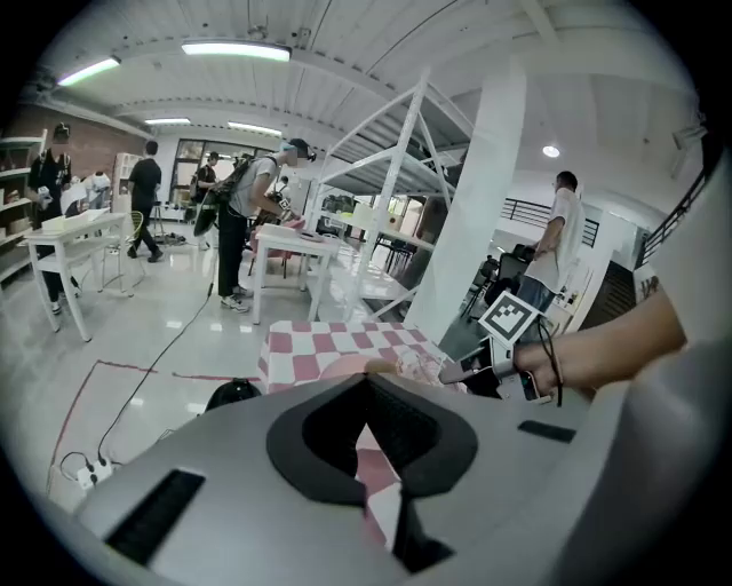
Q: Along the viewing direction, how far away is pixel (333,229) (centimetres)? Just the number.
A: 522.7
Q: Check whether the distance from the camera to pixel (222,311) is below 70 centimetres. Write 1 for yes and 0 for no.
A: 0
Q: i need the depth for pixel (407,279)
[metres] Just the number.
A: 1.756
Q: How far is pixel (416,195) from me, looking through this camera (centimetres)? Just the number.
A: 137.8
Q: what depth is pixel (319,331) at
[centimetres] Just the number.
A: 55.6
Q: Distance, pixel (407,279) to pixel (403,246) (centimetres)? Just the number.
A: 246.6
